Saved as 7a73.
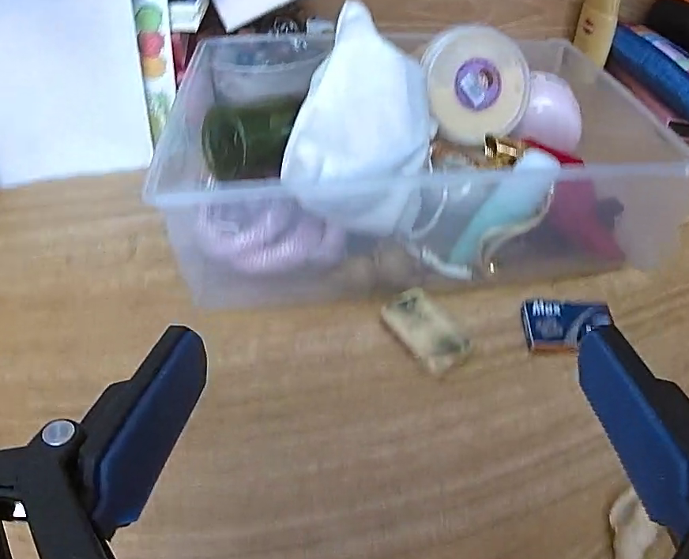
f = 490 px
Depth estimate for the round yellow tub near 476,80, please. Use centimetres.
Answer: 23.2 centimeters
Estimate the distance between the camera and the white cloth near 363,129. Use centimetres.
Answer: 18.7 centimeters
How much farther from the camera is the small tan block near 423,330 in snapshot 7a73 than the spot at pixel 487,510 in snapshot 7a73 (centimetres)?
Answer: 4.5 centimeters
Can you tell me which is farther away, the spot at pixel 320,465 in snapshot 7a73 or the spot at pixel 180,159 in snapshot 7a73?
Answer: the spot at pixel 180,159 in snapshot 7a73
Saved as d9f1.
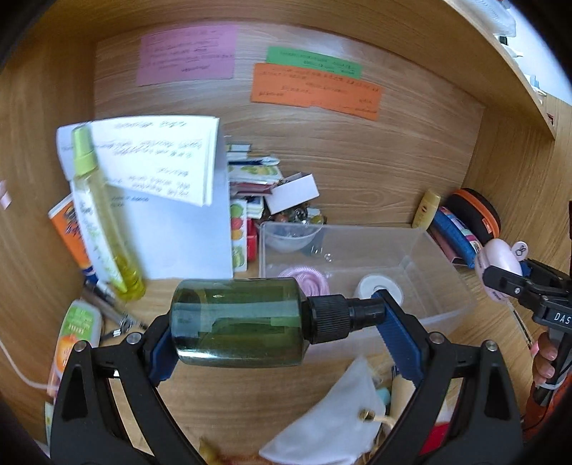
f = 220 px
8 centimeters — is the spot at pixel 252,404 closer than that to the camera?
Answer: no
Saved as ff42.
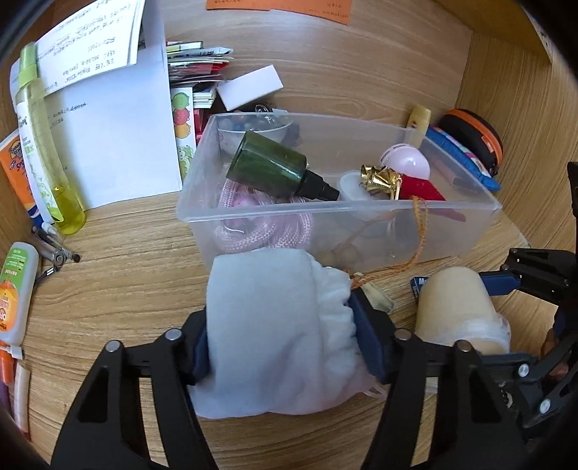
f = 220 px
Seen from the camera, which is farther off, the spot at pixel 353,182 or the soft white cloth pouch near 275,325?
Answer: the spot at pixel 353,182
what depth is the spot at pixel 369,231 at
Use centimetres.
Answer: 12.6 centimeters
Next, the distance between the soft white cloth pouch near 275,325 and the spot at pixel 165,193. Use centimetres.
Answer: 19.9 centimeters
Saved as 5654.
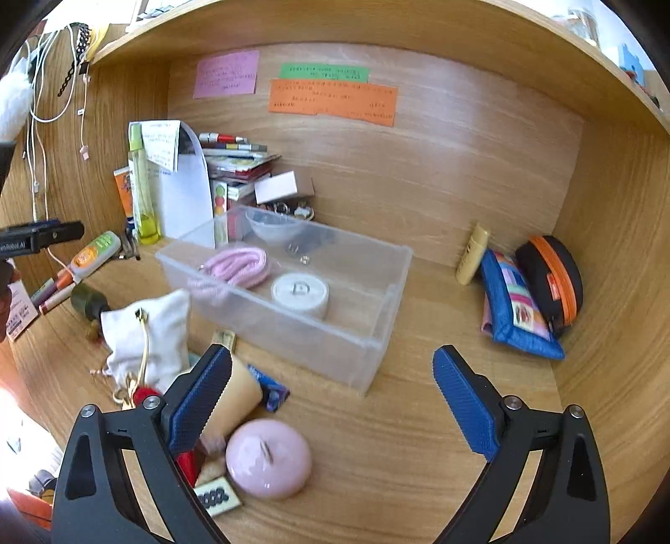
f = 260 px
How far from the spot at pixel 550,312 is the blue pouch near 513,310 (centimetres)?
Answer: 5.5 centimeters
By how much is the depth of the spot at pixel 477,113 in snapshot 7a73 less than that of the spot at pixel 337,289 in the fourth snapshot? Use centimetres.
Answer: 9.9 centimeters
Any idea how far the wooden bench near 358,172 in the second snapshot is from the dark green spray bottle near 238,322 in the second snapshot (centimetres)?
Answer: 33.6 centimeters
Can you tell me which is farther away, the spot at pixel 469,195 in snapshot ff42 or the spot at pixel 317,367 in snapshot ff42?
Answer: the spot at pixel 469,195 in snapshot ff42
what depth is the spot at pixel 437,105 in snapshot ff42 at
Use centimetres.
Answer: 34.0 centimeters
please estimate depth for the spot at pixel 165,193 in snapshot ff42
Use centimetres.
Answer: 21.2 centimeters
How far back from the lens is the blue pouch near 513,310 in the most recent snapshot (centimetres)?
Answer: 24.4 centimeters
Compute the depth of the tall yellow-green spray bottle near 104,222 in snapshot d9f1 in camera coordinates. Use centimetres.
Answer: 16.8 centimeters
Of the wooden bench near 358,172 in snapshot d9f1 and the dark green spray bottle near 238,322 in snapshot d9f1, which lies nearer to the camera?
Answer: the dark green spray bottle
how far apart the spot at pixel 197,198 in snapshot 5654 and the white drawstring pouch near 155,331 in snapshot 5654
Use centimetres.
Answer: 24.0 centimeters
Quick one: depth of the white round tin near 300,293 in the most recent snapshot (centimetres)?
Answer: 27.6 centimeters
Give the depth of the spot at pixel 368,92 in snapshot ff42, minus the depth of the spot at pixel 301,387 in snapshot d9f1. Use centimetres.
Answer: 11.9 centimeters
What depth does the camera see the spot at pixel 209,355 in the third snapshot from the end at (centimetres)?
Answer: 7.7 centimeters
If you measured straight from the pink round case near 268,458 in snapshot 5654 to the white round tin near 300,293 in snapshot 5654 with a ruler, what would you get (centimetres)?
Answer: 17.7 centimeters
